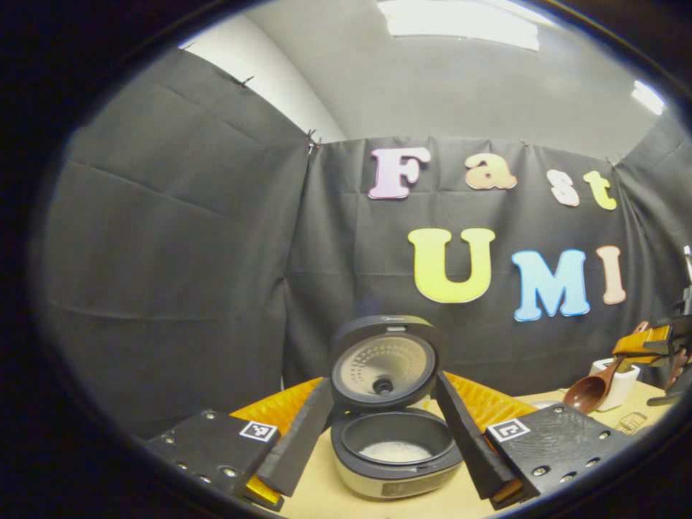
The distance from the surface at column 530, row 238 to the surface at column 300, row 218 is 105.0 centimeters.
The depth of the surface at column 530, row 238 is 72.4 centimeters.
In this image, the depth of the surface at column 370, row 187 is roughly 103.4 centimeters.
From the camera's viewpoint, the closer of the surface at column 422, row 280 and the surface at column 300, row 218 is the surface at column 422, row 280.
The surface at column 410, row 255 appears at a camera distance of 88.2 centimeters.
